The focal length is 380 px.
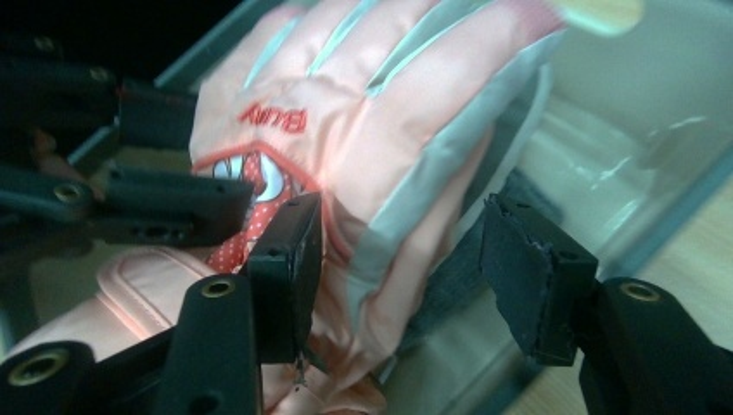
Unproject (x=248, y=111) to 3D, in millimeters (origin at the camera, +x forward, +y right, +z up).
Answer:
(109, -34, 28)

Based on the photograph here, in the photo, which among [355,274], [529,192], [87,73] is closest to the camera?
[355,274]

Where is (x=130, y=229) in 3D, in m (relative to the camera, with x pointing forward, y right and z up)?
(0.088, -0.055, -0.005)

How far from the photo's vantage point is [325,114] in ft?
0.32

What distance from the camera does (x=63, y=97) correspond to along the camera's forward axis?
12.6 cm

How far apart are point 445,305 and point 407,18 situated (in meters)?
0.12

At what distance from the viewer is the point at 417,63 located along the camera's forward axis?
0.11 m

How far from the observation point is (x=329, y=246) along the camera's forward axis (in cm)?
10.0

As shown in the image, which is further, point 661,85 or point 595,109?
point 595,109

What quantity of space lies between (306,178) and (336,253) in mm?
21

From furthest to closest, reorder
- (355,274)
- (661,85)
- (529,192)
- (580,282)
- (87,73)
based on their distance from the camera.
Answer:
(529,192), (661,85), (87,73), (355,274), (580,282)

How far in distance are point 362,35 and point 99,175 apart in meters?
0.15

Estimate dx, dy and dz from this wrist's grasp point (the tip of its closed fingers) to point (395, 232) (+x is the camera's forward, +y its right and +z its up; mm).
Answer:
(2, 0, -1)

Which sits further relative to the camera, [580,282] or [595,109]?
[595,109]

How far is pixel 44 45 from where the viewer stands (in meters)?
0.13

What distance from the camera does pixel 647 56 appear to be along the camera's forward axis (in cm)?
15.1

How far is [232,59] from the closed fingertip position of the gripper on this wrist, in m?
0.09

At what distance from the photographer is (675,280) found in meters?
0.16

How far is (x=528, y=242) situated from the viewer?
79 millimetres

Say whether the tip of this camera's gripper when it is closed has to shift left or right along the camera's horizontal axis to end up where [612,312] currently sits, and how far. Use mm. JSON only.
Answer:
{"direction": "right", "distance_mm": 33}

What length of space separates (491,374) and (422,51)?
0.454 feet

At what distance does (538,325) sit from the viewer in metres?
0.07

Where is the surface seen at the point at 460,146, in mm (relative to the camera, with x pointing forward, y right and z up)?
(112, 28, 18)

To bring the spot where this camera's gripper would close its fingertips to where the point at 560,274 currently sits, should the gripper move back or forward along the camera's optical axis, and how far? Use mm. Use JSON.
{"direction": "back", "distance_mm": 43}

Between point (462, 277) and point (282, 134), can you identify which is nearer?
point (282, 134)

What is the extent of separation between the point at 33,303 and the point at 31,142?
7.8 centimetres
